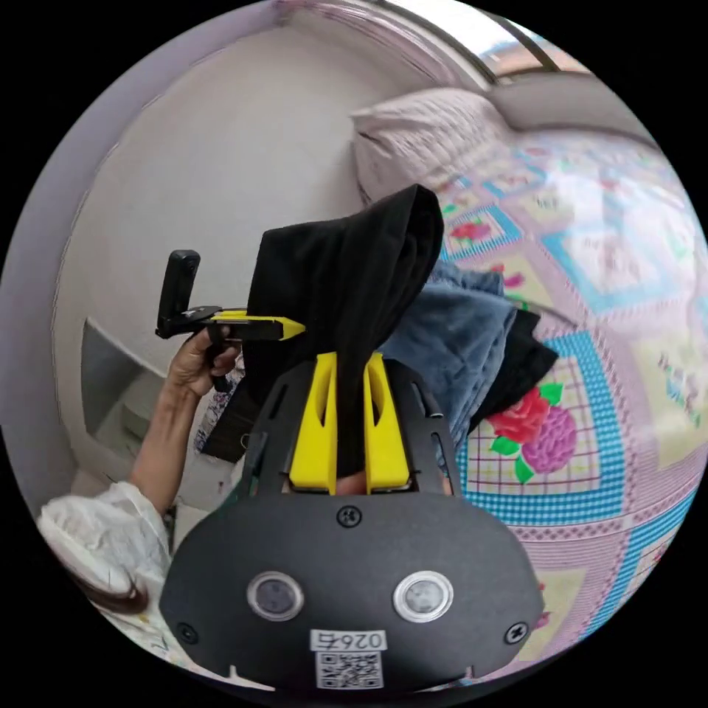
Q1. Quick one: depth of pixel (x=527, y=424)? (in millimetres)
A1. 223

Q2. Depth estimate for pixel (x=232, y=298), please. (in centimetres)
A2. 123.7

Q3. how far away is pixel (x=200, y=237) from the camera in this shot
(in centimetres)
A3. 96.1

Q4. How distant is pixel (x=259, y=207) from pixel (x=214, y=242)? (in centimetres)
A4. 35.7

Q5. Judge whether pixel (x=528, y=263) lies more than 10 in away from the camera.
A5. Yes.

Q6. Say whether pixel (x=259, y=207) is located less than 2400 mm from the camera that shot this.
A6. Yes.

